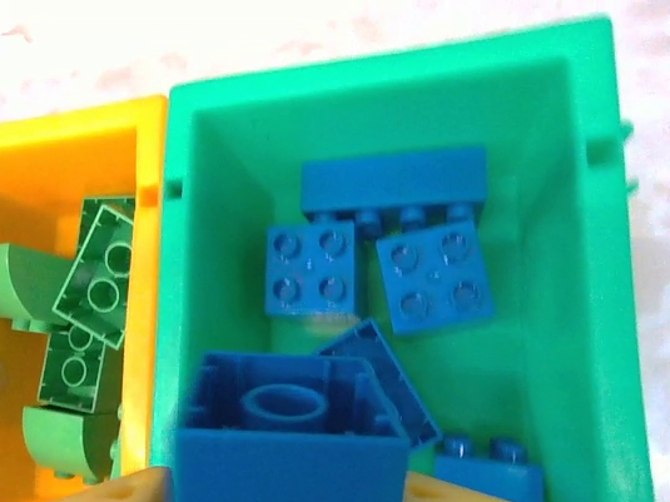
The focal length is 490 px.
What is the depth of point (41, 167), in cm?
19.1
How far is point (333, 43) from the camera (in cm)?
22.5
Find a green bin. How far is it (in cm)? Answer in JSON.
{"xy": [395, 56], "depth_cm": 13.2}
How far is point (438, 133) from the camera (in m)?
0.155
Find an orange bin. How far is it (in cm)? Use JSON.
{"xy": [20, 132], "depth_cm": 17.4}
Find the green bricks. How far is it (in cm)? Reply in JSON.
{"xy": [95, 294], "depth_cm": 19.4}
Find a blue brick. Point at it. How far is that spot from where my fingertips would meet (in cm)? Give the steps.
Where the fingertips would meet: at (272, 491), depth ≈ 9.3 cm
Blue brick: at (288, 438), depth ≈ 6.5 cm
Forward = object depth - fingertip depth = 6.5 - 9.3 = -2.8 cm
Right of the fingertips ≈ 0.2 cm
Down from the fingertips ≈ -1.8 cm
Total distance = √(forward² + right² + down²) = √((-2.8)² + 0.2² + (-1.8)²) = 3.3 cm
